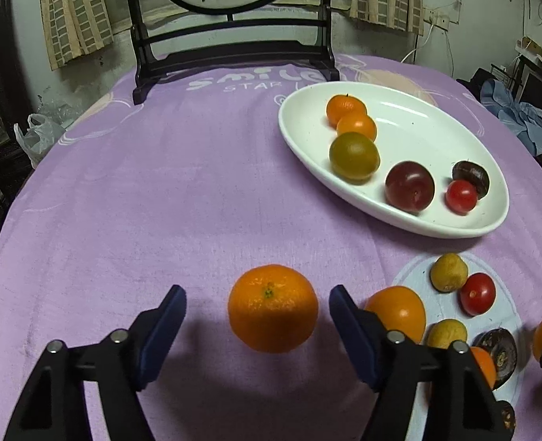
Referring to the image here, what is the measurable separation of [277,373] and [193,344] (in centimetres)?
4.9

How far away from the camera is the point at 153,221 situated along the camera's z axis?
170mm

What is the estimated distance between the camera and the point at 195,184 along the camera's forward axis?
195 mm

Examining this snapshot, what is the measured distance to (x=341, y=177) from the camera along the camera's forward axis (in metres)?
0.189

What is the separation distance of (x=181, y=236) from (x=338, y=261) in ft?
0.355

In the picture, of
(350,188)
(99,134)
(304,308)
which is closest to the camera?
(304,308)

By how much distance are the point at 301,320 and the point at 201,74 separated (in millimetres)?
448

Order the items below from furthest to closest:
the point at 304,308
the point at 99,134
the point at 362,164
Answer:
the point at 99,134, the point at 362,164, the point at 304,308

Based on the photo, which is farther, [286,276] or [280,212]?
[280,212]

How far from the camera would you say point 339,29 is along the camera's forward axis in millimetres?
780

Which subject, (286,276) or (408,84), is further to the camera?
(408,84)

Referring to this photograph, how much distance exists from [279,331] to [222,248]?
0.247 feet

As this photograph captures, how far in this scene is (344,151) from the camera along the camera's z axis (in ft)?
0.558

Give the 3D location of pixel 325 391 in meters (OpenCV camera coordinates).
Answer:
(0.030, 0.090, 0.103)

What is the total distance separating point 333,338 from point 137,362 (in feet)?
0.336

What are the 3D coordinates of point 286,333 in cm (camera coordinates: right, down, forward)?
(0.7, 5.0, 9.9)

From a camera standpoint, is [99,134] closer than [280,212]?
No

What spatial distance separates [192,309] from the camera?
13.1 cm

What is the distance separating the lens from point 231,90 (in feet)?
1.025

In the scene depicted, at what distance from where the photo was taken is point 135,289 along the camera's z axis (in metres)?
0.135

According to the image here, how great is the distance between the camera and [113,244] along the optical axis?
15.5 cm

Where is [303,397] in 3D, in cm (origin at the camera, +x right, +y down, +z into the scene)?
(1.9, 9.1, 10.1)

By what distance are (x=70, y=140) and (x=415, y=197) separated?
1.367ft
